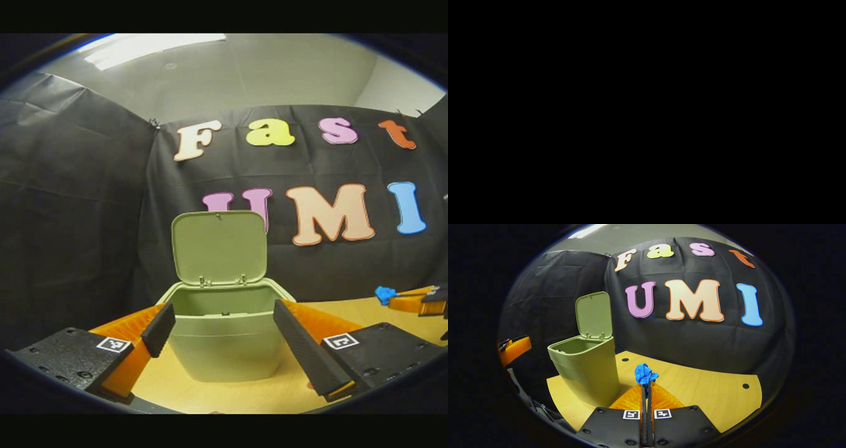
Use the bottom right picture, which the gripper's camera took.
The depth of the crumpled blue paper seen at (x=645, y=374) is 154 millimeters.
As for the wooden table seen at (x=706, y=398) and the bin seen at (x=588, y=367), the farther away is the wooden table.
Of the spot at pixel (x=679, y=321) and the spot at pixel (x=577, y=400), the camera is closer to the spot at pixel (x=577, y=400).
Going straight from the spot at pixel (x=679, y=321) to the spot at pixel (x=654, y=360) covers 349 millimeters.
The spot at pixel (x=571, y=332) has a depth from the camera of 786 millimeters.
The spot at pixel (x=573, y=400) sits 320 millimeters from the camera.
The spot at pixel (x=569, y=346) sits 332 millimeters from the camera.
The image puts the spot at pixel (x=654, y=360) at a depth of 733 millimeters.
